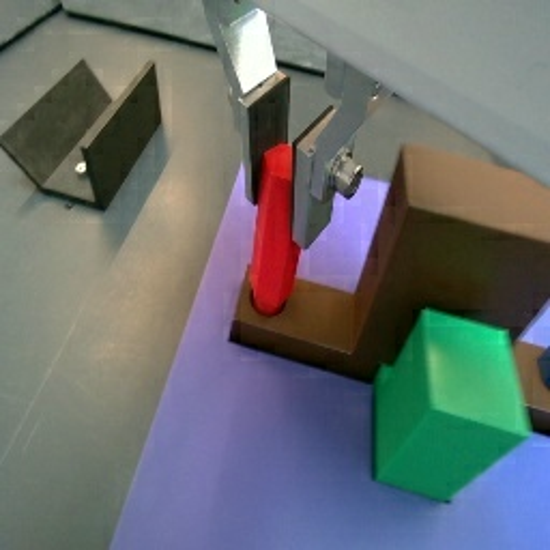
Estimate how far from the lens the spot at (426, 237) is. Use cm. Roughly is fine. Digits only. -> 11
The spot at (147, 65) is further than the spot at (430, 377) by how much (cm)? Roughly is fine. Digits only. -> 22
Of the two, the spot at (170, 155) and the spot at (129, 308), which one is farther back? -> spot at (170, 155)
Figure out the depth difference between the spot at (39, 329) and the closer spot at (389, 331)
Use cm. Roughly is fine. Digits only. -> 8
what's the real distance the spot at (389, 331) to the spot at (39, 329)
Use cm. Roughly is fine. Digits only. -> 23
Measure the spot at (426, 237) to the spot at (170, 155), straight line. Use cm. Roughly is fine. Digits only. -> 28
